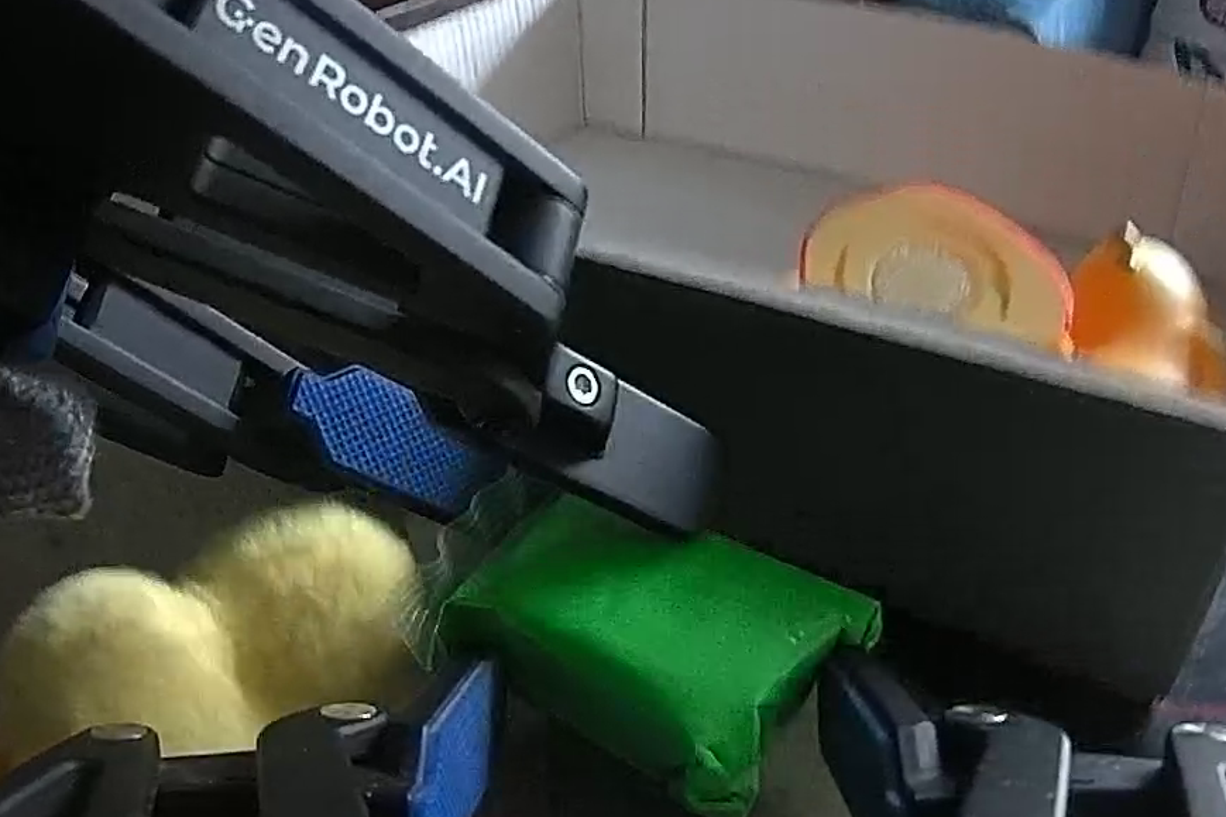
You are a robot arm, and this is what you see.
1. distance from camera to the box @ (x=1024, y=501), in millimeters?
181 millimeters
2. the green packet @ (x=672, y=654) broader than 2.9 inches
no
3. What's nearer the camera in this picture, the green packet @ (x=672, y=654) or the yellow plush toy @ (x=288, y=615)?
the green packet
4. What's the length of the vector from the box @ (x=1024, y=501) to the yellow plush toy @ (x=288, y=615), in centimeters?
13.2 centimeters
